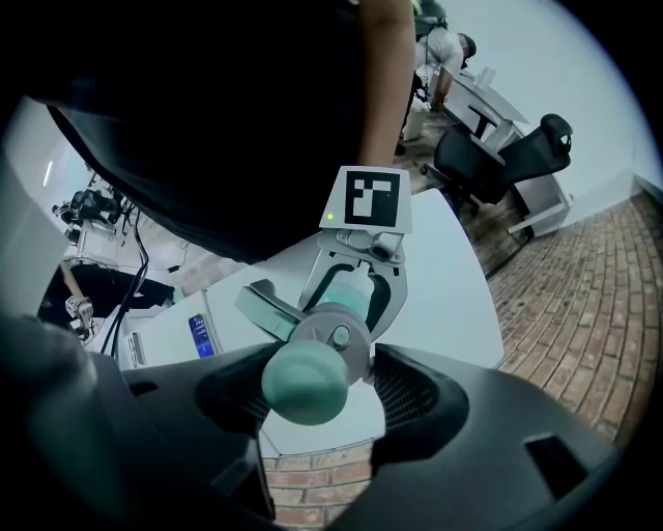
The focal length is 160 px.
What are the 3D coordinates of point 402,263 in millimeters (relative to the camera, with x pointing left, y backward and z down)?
(-86, -167, -7)

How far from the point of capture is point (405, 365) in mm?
60

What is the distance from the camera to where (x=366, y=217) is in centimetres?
13.6

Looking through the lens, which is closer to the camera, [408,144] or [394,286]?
[394,286]

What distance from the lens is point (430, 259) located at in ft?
1.236

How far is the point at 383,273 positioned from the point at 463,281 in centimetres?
37.2

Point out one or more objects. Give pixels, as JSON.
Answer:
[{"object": "bottle", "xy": [347, 292]}]

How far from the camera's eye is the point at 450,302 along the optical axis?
1.163 feet

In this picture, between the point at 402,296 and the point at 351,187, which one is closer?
the point at 351,187

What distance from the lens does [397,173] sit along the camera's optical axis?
0.392 ft

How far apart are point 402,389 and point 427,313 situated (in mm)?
376

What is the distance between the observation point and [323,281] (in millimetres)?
187

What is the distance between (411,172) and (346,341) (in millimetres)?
1746

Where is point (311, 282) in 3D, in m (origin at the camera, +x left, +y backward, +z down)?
(0.018, -0.184, 0.015)

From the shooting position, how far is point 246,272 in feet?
1.317

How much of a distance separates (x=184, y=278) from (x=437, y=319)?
201.3 cm

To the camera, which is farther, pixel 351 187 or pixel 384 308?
pixel 384 308

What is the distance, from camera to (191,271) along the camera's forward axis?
130.1 cm
